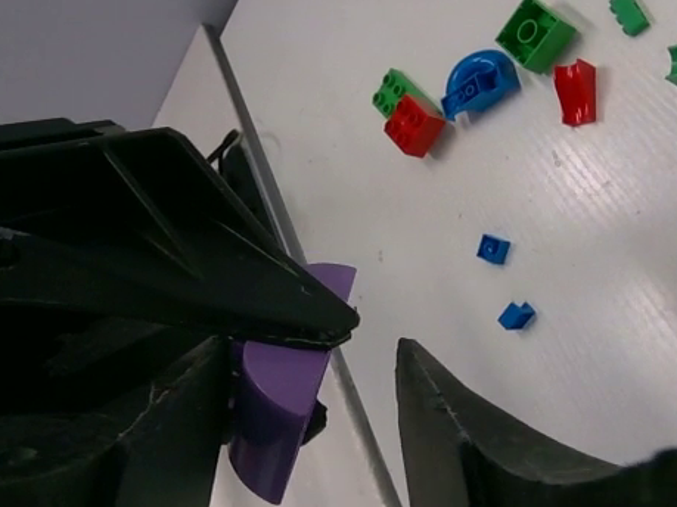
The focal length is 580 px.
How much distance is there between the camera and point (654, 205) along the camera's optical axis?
30.3 cm

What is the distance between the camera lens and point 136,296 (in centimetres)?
12.7

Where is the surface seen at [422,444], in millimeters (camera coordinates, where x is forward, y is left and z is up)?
(98, -14, -33)

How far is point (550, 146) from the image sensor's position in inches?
13.88

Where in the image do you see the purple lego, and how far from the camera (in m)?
(279,435), 0.124 m

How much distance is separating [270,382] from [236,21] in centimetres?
63.5

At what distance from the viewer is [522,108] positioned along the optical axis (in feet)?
1.215

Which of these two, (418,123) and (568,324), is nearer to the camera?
(568,324)

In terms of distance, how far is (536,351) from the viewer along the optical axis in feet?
1.154

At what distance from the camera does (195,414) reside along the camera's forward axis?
10.9cm

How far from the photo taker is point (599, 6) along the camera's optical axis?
334 mm

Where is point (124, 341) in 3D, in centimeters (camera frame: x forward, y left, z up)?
(17.2, 6.4, -2.6)

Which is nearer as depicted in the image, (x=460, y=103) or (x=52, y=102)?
(x=460, y=103)

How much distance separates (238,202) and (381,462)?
0.348m

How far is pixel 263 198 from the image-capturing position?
1.930 ft

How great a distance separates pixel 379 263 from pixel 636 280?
0.201 metres

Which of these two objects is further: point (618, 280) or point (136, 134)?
point (618, 280)

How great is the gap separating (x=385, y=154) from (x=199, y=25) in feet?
1.308
